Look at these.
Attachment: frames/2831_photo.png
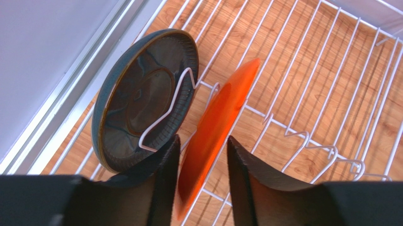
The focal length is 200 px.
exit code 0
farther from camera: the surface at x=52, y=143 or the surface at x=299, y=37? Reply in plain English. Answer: The surface at x=299, y=37, it's more distant.
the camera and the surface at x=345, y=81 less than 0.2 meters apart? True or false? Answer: False
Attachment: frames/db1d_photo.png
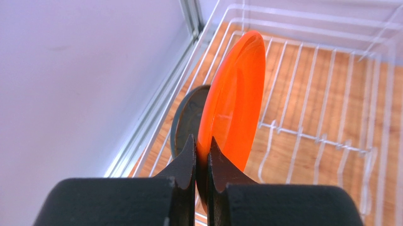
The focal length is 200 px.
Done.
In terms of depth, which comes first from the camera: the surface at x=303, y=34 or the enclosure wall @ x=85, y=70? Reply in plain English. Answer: The enclosure wall @ x=85, y=70 is the nearer one.
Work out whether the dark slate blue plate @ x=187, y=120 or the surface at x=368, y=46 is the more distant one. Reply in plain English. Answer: The surface at x=368, y=46, it's more distant.
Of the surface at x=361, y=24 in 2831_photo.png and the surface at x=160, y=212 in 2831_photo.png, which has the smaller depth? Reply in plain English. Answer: That would be the surface at x=160, y=212 in 2831_photo.png.
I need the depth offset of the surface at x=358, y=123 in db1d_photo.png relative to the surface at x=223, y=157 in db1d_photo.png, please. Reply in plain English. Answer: Estimated 0.25 meters.
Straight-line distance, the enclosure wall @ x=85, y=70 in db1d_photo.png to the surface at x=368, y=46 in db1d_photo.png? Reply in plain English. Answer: Roughly 0.50 meters in a straight line.
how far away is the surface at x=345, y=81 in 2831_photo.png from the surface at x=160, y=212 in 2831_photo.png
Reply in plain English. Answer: Best guess: 0.32 meters.
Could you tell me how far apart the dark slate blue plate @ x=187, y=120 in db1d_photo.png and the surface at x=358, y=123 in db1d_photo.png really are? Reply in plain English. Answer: Around 0.30 meters.
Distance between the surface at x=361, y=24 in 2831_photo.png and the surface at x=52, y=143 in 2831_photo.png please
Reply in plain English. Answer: That's roughly 0.47 meters.
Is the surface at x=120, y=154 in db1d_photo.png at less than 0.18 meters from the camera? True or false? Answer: False
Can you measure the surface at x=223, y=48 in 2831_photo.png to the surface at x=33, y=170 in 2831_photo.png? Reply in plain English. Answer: About 0.28 meters.
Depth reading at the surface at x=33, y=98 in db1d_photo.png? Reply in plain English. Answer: That's 0.25 meters.
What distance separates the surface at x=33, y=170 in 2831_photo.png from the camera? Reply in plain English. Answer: The depth is 0.24 meters.
